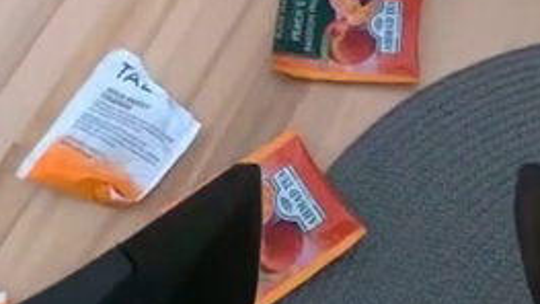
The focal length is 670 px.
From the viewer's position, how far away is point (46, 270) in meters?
0.32

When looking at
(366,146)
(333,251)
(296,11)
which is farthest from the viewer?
(296,11)

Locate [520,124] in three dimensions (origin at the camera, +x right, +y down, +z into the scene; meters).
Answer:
(0.123, -0.013, 0.318)

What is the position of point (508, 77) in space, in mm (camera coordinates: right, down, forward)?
(121, -38, 326)

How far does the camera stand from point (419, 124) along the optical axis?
32.3 centimetres

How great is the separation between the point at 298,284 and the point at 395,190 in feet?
0.20

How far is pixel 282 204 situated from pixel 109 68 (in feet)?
0.38

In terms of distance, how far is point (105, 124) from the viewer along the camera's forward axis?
0.33 meters

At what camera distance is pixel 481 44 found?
334mm

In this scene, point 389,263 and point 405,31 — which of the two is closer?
point 389,263

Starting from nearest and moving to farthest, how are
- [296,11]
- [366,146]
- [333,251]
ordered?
[333,251] < [366,146] < [296,11]

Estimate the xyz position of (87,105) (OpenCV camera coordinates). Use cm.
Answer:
(-9.0, -2.4, 34.0)

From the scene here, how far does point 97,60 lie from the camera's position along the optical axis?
352 millimetres

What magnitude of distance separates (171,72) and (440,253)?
0.526ft

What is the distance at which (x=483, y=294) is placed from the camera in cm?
29.5

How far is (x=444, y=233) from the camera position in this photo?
1.001ft

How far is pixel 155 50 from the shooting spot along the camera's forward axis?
351 mm

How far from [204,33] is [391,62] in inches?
3.91

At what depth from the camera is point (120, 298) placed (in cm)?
6.7

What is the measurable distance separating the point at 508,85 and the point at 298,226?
0.417 feet

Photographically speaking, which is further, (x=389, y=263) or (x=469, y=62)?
(x=469, y=62)

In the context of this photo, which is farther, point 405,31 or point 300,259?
point 405,31
